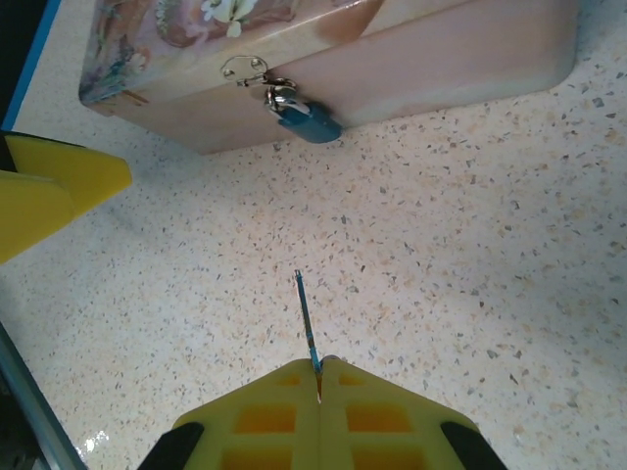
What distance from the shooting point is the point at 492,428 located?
157 mm

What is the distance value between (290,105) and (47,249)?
34.4cm

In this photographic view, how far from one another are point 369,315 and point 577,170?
0.365ft

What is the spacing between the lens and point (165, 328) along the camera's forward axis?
27.3 cm

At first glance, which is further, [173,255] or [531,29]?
[173,255]

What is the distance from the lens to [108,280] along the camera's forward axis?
0.32m

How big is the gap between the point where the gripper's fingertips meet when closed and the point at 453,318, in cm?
10.0

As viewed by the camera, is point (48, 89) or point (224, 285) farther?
point (48, 89)

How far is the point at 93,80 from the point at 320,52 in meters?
0.14

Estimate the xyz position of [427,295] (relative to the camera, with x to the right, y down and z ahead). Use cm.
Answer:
(5.3, 2.6, 18.0)

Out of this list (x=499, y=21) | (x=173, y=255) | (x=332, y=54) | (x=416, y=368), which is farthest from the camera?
(x=173, y=255)

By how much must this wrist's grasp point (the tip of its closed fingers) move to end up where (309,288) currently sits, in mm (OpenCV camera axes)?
(-5, -7, 123)

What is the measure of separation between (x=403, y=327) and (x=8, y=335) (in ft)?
1.42

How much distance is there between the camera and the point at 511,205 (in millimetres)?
168

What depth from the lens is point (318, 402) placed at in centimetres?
7.1

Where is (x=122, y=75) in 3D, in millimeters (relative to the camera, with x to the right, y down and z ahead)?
(-99, -85, 197)

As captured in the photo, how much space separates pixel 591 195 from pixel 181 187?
0.836 ft

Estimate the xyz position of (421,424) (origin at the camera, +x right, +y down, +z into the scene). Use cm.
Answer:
(1.8, 3.1, 6.3)

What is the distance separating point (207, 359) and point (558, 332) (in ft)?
0.64

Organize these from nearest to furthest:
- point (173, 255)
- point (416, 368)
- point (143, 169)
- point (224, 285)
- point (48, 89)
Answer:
1. point (416, 368)
2. point (224, 285)
3. point (173, 255)
4. point (143, 169)
5. point (48, 89)

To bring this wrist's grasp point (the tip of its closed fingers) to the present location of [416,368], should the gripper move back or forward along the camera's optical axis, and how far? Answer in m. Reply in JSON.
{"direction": "forward", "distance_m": 0.084}

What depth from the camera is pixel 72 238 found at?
36.7 cm

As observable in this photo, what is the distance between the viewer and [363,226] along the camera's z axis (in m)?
0.20

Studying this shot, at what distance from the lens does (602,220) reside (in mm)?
149

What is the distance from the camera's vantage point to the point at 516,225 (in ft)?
0.54

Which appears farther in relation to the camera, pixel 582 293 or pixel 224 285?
pixel 224 285

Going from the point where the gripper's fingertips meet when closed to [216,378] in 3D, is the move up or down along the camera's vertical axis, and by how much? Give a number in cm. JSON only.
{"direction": "down", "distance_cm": 5.3}
